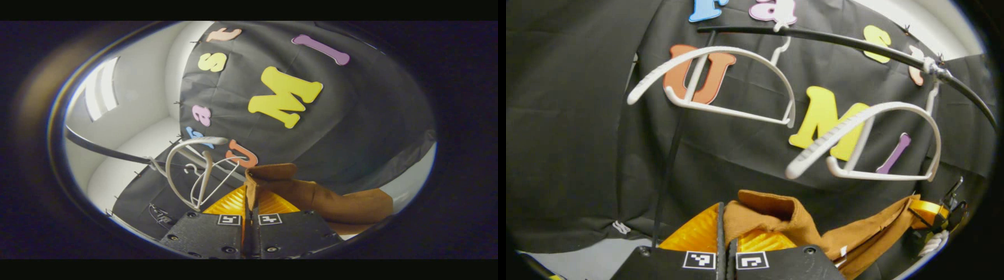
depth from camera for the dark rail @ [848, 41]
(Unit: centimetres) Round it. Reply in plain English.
About 19 centimetres from the camera.

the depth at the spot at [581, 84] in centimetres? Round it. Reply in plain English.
Around 40 centimetres.

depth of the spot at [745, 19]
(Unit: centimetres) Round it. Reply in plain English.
It's about 61 centimetres away.

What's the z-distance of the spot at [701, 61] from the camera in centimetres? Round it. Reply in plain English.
The spot at [701, 61] sits about 15 centimetres away.

